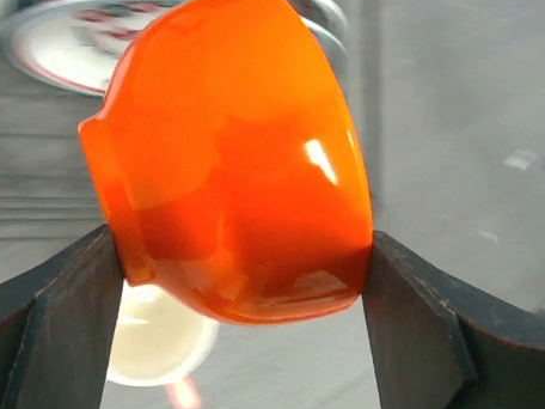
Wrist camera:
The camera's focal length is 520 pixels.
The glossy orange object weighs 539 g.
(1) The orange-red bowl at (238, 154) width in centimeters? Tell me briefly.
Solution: About 7 cm, judging by the image.
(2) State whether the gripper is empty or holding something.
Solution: The gripper is holding something between its fingers.
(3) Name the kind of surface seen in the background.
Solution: A plain grey surface
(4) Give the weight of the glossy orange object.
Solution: 539 g
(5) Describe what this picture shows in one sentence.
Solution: A dark two-fingered gripper holds a glossy orange bowl-like object above a grey surface, with a blurry cream-coloured round item and a round metal-rimmed item with red markings behind it.
